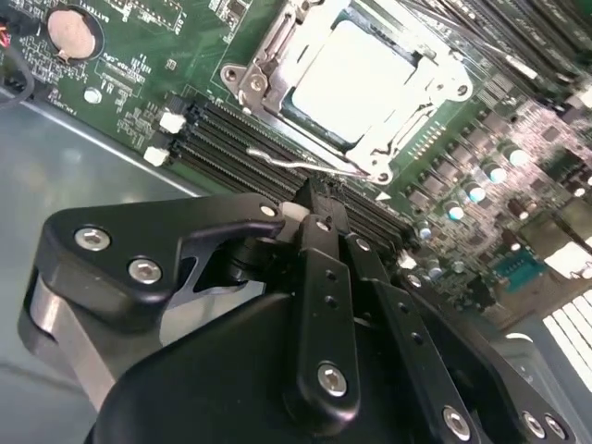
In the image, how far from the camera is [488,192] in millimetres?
202

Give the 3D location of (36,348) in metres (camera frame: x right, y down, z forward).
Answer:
(-0.055, 0.027, 0.077)

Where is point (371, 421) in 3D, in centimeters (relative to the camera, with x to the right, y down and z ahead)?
(1.4, 3.6, 6.5)

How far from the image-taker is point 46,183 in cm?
18.2

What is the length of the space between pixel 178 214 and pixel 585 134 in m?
0.202

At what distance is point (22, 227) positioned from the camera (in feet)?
0.719

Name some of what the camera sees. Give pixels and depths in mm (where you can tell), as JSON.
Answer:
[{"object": "thin wire lever", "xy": [289, 164]}, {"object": "smooth silver cpu", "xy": [356, 78], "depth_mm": 163}]

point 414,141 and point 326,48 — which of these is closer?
point 326,48

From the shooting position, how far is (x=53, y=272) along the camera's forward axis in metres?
0.066

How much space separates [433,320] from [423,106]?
0.356ft

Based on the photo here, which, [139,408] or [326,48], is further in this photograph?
[326,48]

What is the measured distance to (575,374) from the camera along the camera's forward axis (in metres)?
0.179

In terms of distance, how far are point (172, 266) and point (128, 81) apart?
13.7cm

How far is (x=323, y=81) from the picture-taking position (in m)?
0.164

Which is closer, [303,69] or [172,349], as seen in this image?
[172,349]

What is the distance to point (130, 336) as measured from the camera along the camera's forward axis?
6.8cm

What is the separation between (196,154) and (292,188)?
54mm

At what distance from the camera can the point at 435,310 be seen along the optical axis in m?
0.105
